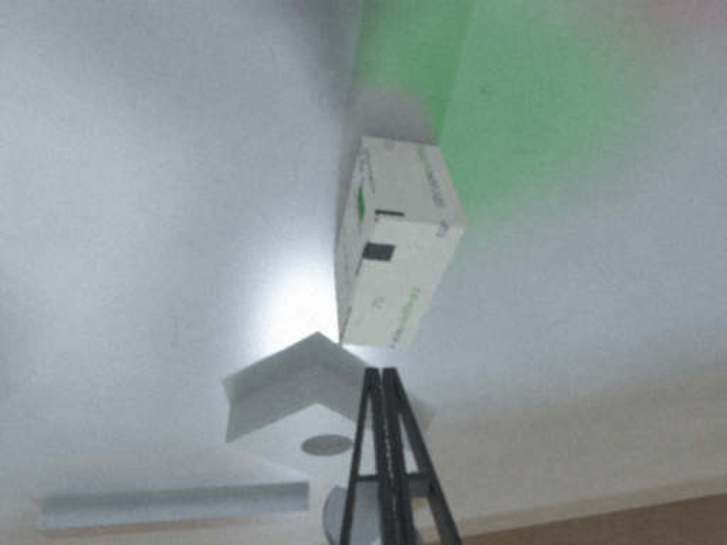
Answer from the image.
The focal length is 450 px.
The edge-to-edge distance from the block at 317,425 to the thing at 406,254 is 70 mm.
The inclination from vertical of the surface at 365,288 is 89 degrees.
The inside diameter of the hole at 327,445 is 29 mm.
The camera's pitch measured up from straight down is 46 degrees.
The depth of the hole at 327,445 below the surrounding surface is 9 mm.
